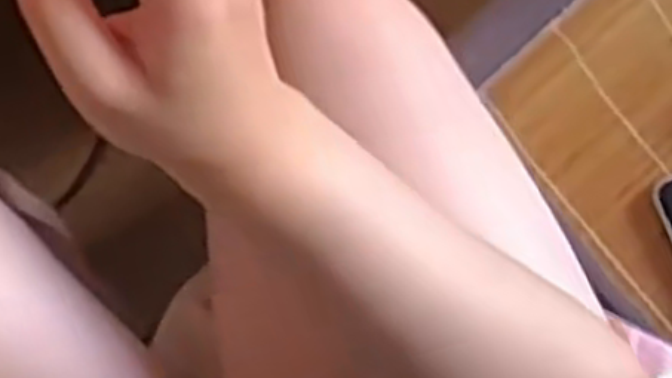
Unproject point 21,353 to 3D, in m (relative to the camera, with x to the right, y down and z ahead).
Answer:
(-0.155, 0.081, 0.577)

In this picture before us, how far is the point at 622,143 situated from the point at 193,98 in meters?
0.42

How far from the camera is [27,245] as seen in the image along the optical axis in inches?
25.39

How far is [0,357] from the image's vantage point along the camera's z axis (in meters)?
0.57

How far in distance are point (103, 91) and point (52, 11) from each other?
0.03 meters

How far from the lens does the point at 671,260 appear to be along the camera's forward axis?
0.72 m

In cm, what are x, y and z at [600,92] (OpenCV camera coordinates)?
(17.0, -6.2, 72.5)

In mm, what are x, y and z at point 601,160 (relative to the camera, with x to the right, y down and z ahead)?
(172, -18, 728)

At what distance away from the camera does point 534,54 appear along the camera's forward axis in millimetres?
718

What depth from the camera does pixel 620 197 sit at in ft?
2.38

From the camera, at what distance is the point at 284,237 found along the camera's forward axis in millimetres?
432

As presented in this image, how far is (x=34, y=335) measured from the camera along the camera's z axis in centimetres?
58.7

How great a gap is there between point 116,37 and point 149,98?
0.072 feet

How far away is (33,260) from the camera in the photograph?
0.63 metres

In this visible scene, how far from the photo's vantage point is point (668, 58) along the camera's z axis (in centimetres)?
73.0

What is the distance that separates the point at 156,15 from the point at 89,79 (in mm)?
31
